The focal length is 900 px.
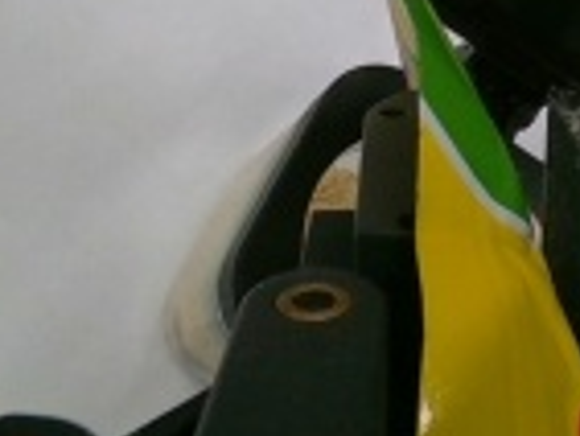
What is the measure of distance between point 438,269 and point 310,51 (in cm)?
21.4

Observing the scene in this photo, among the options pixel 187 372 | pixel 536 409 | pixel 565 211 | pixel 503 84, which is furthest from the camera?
pixel 187 372

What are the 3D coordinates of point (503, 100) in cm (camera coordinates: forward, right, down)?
(21.6, 5.3, -2.9)

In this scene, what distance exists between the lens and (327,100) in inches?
8.01

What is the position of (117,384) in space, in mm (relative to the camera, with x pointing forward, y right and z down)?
(255, -46, 45)

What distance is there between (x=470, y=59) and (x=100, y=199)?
0.12 meters

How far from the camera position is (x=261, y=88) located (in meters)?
0.28

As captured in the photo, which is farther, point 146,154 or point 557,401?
point 146,154

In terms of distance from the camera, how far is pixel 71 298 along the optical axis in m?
0.26

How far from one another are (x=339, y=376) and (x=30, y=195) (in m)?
0.20

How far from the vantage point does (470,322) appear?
0.08 metres

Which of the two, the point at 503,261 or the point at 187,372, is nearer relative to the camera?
the point at 503,261

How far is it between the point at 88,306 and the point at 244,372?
194mm

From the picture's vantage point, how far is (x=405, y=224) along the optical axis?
0.09 metres

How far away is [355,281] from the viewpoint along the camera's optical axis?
8.0 cm

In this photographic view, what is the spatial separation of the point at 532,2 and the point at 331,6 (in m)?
0.12

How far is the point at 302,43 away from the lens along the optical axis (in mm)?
293

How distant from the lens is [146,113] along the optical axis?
0.893 ft

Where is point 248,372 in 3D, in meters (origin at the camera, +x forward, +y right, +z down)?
(0.070, -0.003, 0.012)

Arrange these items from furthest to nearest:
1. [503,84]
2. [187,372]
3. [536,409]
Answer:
1. [187,372]
2. [503,84]
3. [536,409]

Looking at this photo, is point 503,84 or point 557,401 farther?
point 503,84

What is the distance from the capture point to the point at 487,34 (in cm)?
20.1
